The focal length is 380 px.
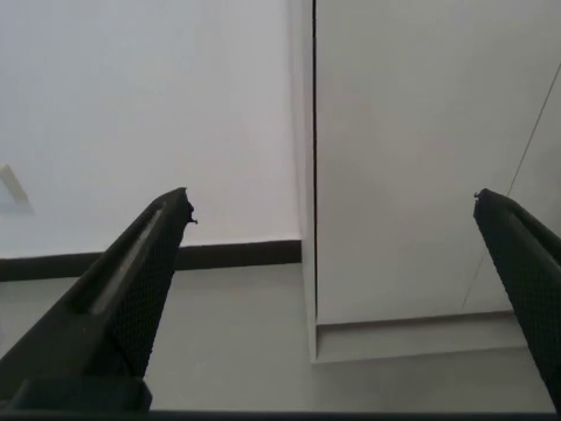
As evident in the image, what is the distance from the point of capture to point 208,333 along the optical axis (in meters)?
0.763

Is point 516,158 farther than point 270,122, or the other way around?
point 270,122

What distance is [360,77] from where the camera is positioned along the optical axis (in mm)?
353

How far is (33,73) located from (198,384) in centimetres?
58.4

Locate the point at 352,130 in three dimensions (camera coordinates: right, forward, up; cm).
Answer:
(7.3, 38.7, 8.2)

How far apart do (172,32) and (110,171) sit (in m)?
0.284

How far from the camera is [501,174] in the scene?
0.435 metres

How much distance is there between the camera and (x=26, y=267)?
2.795ft

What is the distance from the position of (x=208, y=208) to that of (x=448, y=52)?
21.62 inches

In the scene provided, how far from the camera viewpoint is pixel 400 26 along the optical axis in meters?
0.327

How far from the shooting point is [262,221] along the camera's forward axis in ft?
2.644

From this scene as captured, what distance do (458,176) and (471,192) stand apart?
35 mm

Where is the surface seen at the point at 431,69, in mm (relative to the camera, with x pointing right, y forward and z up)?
(142, 352, 133)

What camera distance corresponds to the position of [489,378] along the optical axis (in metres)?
0.672

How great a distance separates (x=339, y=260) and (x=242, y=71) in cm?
33.8

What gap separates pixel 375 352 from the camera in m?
0.696

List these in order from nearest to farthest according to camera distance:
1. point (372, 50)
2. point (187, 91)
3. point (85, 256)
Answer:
point (372, 50) → point (187, 91) → point (85, 256)

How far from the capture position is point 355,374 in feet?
2.268

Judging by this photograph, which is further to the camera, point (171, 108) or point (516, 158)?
point (171, 108)

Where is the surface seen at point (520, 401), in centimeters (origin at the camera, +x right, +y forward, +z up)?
(42.3, 64.1, -33.7)

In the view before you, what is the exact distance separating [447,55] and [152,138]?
509 millimetres

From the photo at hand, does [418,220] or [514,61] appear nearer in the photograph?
[514,61]

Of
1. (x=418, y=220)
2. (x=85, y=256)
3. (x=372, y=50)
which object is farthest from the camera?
(x=85, y=256)
